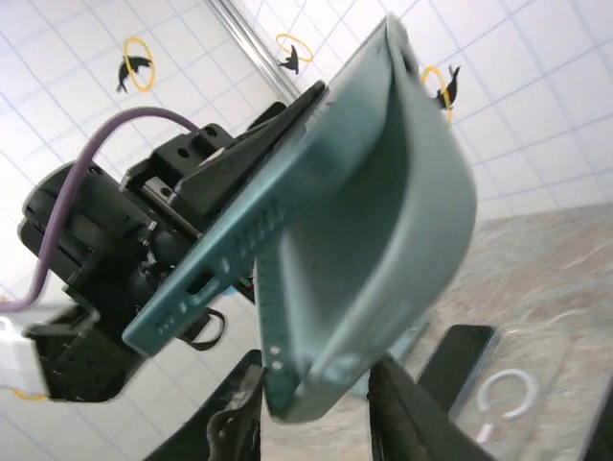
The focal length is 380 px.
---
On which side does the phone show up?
right
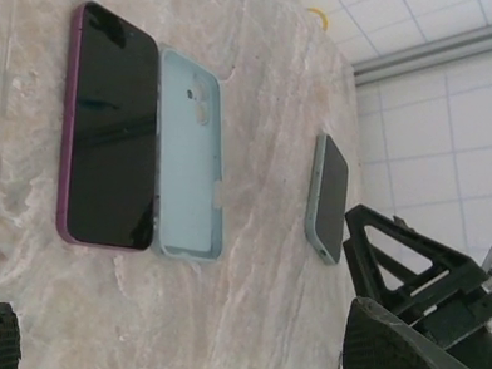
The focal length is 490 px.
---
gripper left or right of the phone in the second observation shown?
right
